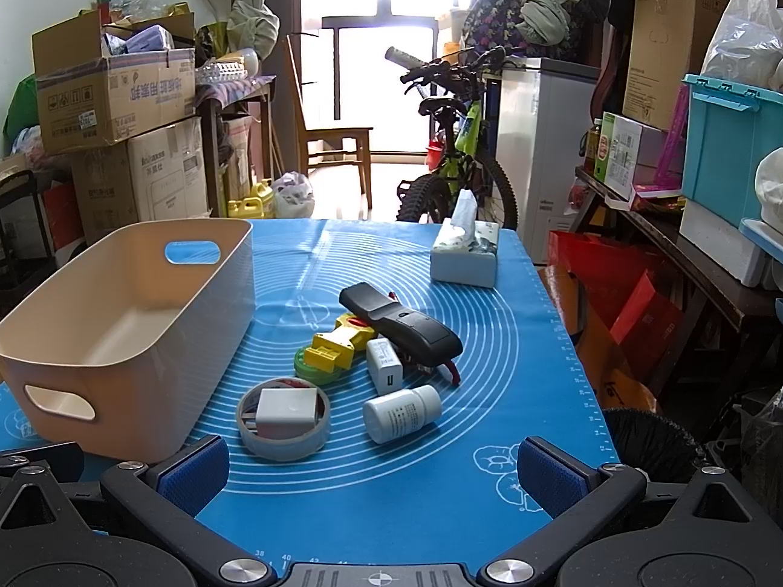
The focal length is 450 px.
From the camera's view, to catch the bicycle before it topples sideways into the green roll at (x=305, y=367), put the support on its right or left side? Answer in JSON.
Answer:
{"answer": "left"}
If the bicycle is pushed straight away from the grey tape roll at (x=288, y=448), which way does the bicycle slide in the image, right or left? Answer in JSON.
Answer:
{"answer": "right"}
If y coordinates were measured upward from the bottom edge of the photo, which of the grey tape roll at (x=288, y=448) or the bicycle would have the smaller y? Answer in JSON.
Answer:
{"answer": "the grey tape roll"}
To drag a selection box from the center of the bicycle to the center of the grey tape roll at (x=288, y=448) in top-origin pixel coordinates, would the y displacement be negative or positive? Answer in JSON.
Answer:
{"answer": "positive"}
